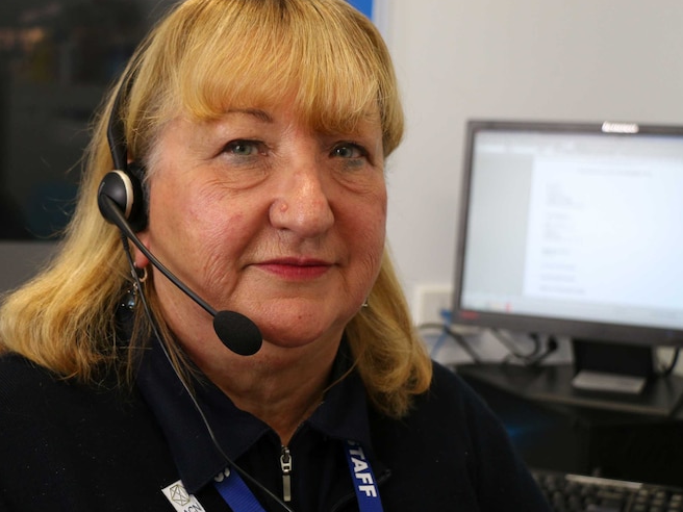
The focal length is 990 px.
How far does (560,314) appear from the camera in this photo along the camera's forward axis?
6.05 feet

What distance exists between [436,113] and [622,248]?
0.45 m

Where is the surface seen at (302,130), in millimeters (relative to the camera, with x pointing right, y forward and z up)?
(-38, 968, 122)

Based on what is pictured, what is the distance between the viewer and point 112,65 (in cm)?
192

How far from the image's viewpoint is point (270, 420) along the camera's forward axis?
1.05m

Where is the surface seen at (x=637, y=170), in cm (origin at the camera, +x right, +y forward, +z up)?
(53, 179, 15)

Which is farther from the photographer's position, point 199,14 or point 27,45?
point 27,45

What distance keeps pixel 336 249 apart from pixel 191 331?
0.17 metres

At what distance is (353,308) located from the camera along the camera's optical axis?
1022 mm

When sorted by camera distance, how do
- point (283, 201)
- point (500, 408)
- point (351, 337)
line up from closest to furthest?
point (283, 201)
point (351, 337)
point (500, 408)

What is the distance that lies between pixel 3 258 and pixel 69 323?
0.93 meters

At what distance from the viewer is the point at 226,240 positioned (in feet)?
3.10

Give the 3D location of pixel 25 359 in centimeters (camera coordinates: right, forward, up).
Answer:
(-31, 98, -10)

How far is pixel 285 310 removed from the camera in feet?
3.14

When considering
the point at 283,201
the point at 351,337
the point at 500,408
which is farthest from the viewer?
the point at 500,408

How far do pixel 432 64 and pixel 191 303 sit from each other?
1115mm

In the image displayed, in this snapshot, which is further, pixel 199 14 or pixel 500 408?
pixel 500 408

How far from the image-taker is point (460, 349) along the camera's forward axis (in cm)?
206

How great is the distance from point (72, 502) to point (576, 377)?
1.18 m

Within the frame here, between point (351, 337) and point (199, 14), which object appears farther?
point (351, 337)

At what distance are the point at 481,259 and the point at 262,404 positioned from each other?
932 mm

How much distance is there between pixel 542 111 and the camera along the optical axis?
6.81 feet

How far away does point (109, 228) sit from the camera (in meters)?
1.10
